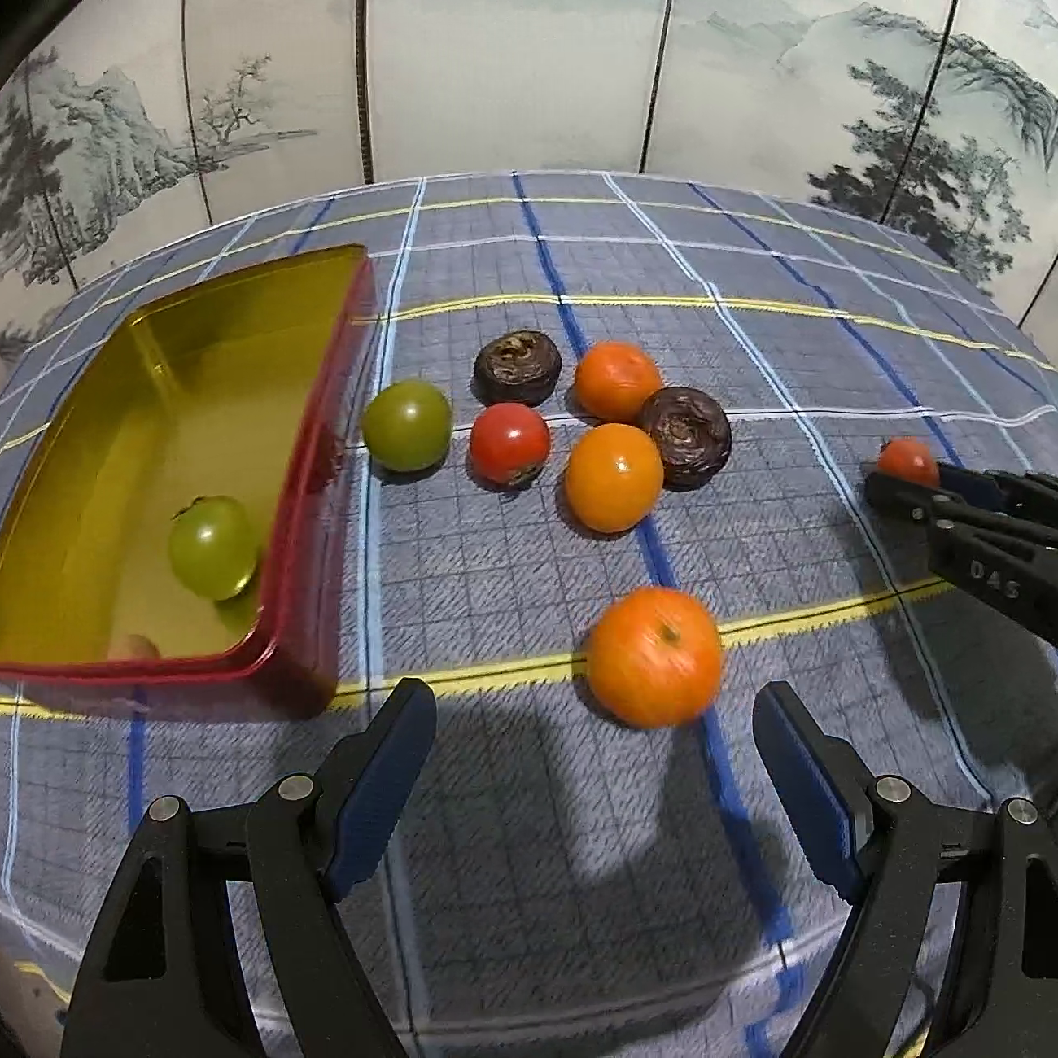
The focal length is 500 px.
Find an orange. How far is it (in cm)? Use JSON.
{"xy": [653, 656], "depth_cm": 13.1}
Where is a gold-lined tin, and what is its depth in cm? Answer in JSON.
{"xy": [310, 456], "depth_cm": 13.7}
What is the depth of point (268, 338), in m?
0.235
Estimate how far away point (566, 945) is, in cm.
10.5
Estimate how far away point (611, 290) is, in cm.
28.8
